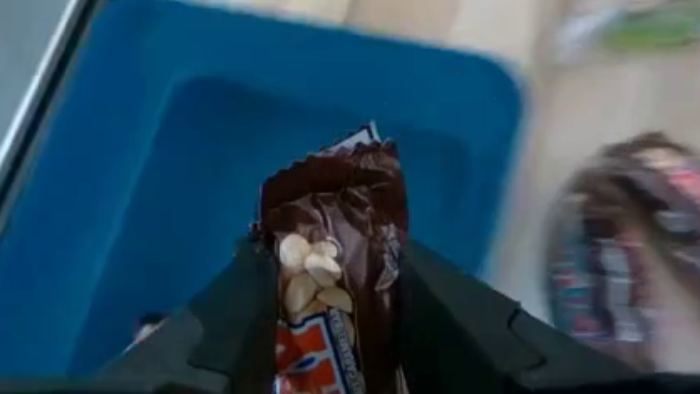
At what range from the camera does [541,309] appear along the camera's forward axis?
0.250 meters

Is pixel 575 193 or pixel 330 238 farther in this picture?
pixel 575 193

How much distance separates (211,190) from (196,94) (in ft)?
0.177

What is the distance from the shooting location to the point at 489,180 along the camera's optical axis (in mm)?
238

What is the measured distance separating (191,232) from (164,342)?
0.713ft

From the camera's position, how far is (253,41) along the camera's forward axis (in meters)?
0.240

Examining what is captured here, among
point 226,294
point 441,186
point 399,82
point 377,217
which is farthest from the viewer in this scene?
point 441,186

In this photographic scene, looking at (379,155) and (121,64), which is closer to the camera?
(379,155)

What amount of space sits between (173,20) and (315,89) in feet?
0.249

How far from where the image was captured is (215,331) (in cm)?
6.8

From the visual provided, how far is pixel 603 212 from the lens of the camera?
0.755ft

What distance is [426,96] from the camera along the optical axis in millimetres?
246

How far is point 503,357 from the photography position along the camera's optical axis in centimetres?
6.5

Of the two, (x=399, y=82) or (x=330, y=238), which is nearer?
(x=330, y=238)

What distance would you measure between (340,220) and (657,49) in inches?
9.26

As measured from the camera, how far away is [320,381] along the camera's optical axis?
0.094 metres

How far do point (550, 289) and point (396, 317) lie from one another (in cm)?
17.0

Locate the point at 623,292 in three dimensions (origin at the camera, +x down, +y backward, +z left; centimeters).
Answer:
(3.6, -22.1, -10.3)

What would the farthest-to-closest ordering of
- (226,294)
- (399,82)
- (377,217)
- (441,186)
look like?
(441,186) > (399,82) > (377,217) > (226,294)

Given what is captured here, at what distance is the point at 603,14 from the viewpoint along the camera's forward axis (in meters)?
0.275

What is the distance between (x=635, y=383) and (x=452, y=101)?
0.680 feet

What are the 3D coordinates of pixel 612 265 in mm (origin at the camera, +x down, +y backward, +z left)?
(26, -224, -100)

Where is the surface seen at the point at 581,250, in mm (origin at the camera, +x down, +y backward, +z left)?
(21, -231, -92)
